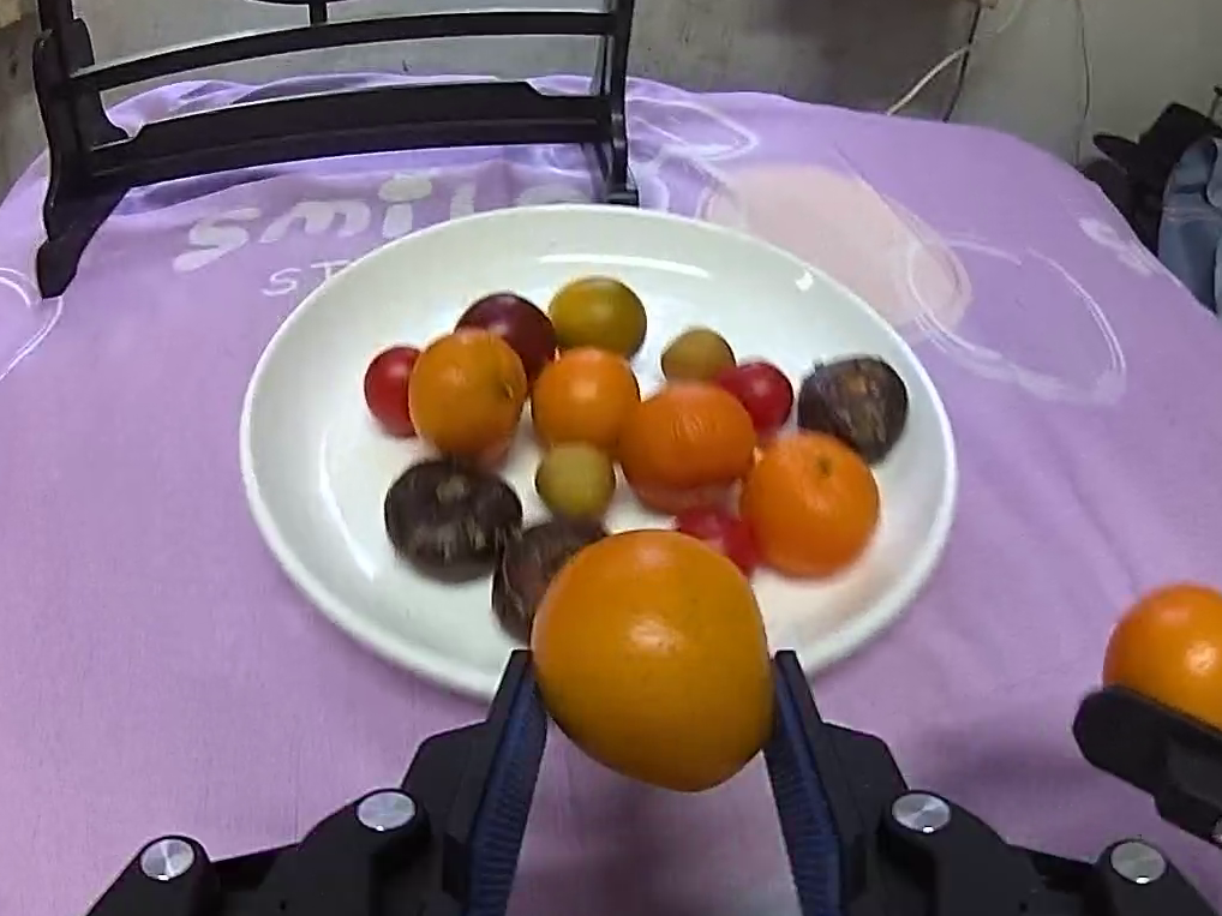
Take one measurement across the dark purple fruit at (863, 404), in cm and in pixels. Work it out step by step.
Physical span ≈ 4.1 cm
Edge pixels: (808, 376), (904, 426)
Span in the image = sqrt((904 - 808)^2 + (426 - 376)^2) = 108 px
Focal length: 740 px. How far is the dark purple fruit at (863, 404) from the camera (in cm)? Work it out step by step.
Depth = focal length * physical span / span in the image = 740 * 4.1 / 108 = 28.1 cm
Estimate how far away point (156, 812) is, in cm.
16.3
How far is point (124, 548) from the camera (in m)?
0.22
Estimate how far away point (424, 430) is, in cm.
22.8
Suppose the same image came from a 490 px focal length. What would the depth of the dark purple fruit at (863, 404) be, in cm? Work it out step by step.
Depth = focal length * physical span / span in the image = 490 * 4.1 / 108 = 18.6 cm
